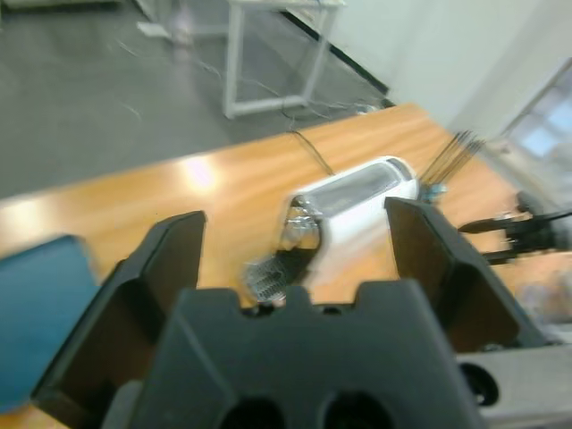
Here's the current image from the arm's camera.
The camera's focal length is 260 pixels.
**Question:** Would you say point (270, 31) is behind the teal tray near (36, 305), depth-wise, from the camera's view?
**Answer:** Yep.

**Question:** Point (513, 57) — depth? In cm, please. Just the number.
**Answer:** 172.7

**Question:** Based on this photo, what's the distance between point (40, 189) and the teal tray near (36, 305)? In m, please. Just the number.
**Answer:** 1.258

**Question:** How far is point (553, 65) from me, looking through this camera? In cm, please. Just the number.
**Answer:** 160.7

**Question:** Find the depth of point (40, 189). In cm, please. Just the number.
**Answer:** 126.3

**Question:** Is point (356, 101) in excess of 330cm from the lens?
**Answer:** Nope.

